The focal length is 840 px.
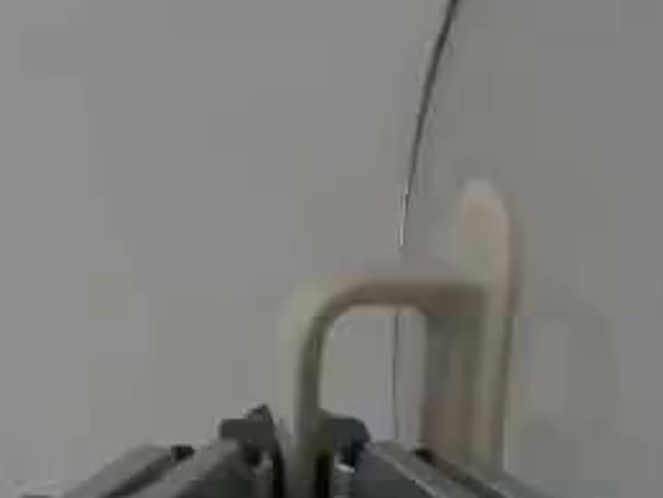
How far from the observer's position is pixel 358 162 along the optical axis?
1.736ft

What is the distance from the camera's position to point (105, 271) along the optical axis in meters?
0.533

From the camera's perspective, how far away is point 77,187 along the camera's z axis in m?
0.521

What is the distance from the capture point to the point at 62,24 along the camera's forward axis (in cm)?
52.0

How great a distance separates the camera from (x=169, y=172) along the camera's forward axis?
0.521m

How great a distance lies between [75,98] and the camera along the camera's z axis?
51.9cm

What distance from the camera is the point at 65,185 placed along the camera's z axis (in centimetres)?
52.0

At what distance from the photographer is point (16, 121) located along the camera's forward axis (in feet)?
1.699

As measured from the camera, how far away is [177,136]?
52.1 centimetres
